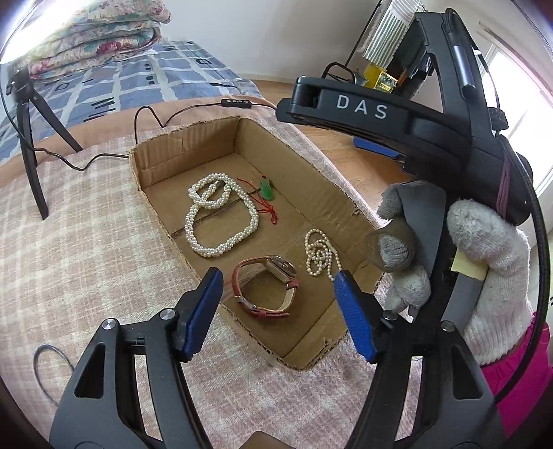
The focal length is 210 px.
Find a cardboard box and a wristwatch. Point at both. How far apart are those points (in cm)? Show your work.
Cardboard box: pixel (237, 147), depth ≈ 30.0 cm
Wristwatch: pixel (283, 270), depth ≈ 18.8 cm
Offset across the image ≈ 16.5 cm
Depth offset = 30.0 - 18.8 = 11.2 cm
Distance = sqrt(offset across the image^2 + depth offset^2) = sqrt(16.5^2 + 11.2^2) = 19.9 cm
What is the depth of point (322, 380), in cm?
16.2
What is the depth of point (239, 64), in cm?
129.8
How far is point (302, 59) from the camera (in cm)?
149.4
